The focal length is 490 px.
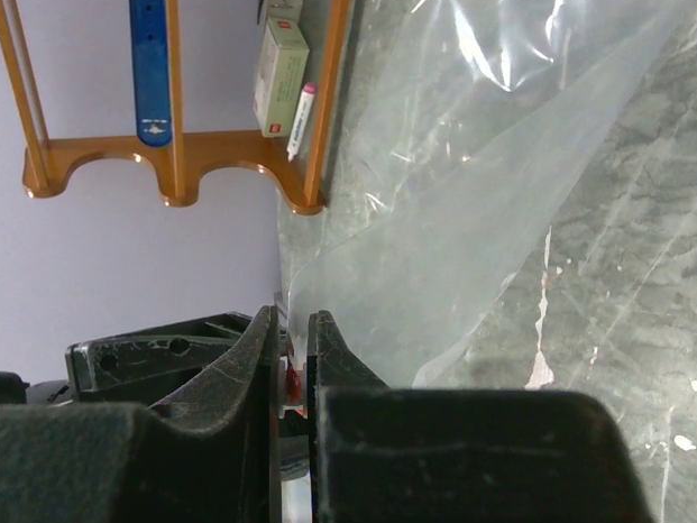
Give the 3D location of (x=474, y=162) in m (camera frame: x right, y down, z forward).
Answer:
(0.082, -0.065, 0.323)

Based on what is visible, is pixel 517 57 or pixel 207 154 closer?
pixel 517 57

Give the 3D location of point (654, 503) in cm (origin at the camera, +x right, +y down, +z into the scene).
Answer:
(14.7, 11.7, 24.3)

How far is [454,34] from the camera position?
323mm

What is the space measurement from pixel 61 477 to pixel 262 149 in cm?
59.0

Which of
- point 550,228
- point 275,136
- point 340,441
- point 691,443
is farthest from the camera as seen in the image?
point 275,136

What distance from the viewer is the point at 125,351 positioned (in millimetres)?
217

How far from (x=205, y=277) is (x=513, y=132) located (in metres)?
0.55

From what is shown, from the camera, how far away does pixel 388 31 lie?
0.39m

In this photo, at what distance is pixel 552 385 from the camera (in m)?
0.29

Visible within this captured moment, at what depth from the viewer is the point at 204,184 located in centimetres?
68.6

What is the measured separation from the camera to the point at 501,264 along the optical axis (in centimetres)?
31.5

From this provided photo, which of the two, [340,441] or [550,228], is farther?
[550,228]

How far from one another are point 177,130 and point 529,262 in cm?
34.3

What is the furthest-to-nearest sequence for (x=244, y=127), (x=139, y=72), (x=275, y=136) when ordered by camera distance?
(x=244, y=127) → (x=275, y=136) → (x=139, y=72)

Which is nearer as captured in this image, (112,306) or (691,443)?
(691,443)

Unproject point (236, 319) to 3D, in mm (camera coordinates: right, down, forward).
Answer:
(-68, 35, 290)

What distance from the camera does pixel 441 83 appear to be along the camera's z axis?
342 mm

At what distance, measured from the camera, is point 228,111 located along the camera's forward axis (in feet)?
2.08

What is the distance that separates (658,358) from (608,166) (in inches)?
3.62

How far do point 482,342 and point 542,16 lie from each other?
0.667 feet

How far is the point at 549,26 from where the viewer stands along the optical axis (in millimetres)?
256
